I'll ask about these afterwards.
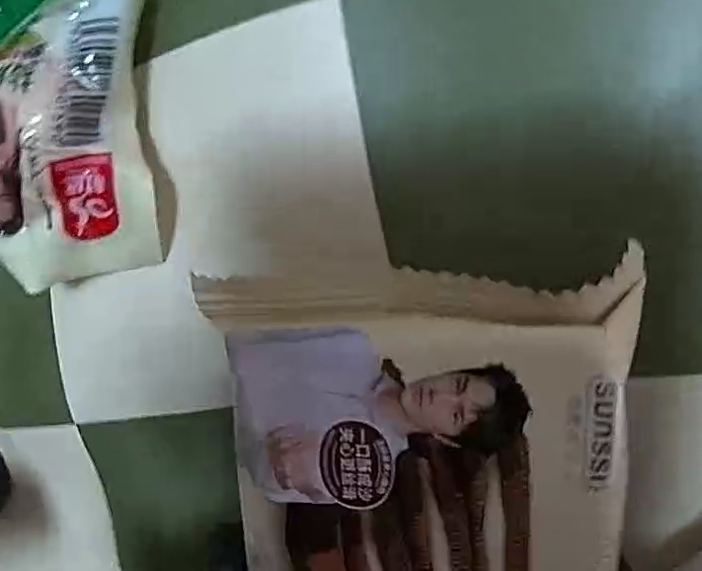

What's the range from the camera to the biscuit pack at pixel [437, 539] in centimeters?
Depth: 8.1 centimeters.
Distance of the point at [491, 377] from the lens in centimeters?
Looks like 8.0 centimeters.
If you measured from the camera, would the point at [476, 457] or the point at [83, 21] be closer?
The point at [476, 457], by the look of it.
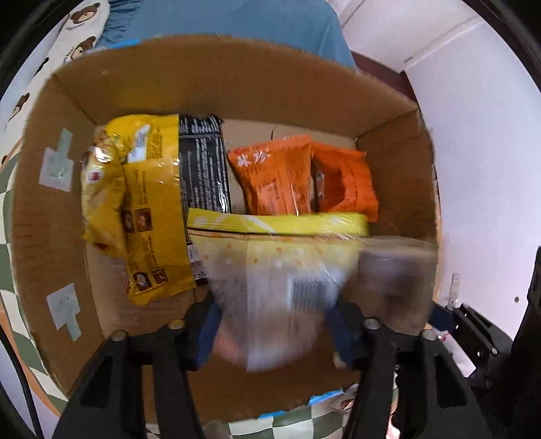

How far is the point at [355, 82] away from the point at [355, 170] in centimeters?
It's about 9.5 centimeters.
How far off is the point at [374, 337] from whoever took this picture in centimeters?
Maybe 6.5 centimeters.
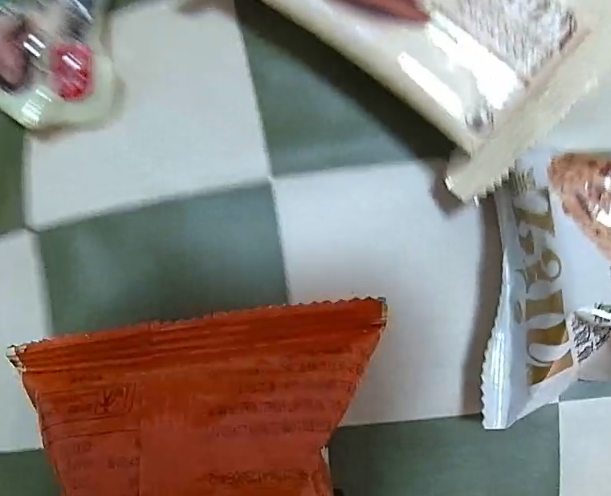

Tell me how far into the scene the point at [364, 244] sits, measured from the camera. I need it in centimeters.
14.9 centimeters or so.
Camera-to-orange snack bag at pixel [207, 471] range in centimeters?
It's 8.2 centimeters away.
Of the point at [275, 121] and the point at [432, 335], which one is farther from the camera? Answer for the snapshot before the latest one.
Looks like the point at [275, 121].
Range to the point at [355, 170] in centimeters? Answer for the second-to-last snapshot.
Looks like 19.9 centimeters.
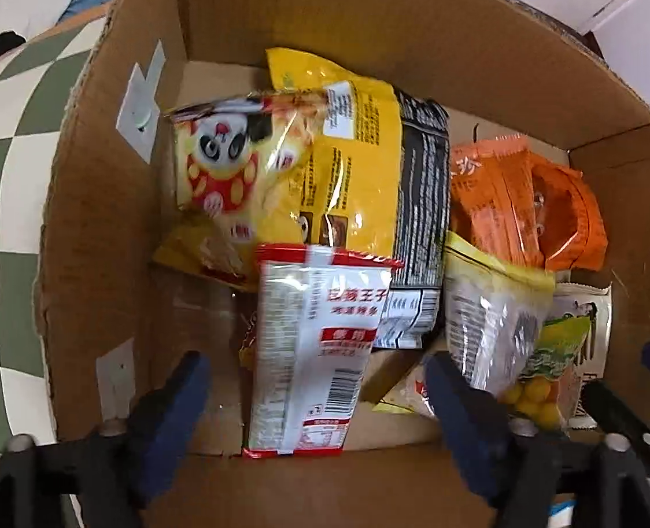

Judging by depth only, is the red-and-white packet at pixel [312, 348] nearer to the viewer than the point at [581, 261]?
yes
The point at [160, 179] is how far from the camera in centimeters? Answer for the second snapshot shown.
Around 13.5 centimeters.
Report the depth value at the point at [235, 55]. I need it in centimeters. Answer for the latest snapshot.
17.1 centimeters, roughly.
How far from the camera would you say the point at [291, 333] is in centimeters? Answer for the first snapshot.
Its depth is about 8.9 centimeters.
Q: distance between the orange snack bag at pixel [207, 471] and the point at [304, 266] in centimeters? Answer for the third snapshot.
Around 7.8 centimeters.
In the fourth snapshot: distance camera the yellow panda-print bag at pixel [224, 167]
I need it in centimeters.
It's about 14.4 centimeters away.
